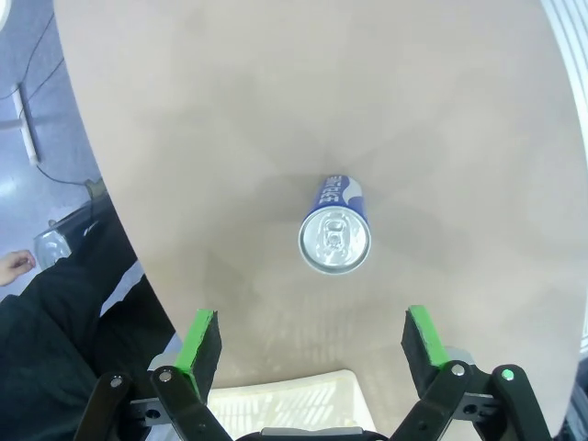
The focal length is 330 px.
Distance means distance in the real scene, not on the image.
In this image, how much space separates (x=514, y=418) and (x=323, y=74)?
0.33 meters

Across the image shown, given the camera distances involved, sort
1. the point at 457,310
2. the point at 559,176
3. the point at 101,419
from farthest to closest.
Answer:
the point at 457,310, the point at 559,176, the point at 101,419

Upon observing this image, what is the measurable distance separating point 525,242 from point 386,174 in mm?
196

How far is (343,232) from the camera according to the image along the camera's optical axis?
0.24 metres

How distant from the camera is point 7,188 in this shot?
152.4cm

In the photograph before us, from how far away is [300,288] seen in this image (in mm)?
397

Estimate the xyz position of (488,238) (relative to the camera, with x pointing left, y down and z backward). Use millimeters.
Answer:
(-226, 14, -341)

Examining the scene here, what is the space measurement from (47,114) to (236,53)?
5.407 feet

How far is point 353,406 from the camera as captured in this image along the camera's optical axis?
0.37 m

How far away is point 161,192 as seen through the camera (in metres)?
0.39

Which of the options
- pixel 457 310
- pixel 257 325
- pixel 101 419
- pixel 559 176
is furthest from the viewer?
pixel 257 325

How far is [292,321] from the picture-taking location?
414 millimetres

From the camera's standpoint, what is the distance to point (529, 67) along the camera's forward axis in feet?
0.89

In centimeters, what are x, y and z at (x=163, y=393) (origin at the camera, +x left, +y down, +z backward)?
(3.9, 5.0, -8.5)

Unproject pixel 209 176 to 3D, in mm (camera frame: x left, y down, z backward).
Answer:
(96, -57, -370)

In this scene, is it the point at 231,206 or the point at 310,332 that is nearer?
the point at 231,206

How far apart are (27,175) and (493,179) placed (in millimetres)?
2116

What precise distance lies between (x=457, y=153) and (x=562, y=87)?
16.8 cm

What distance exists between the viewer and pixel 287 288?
0.40m

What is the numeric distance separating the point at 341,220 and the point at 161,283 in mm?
303

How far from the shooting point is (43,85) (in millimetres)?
1291

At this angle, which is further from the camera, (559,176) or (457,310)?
(457,310)
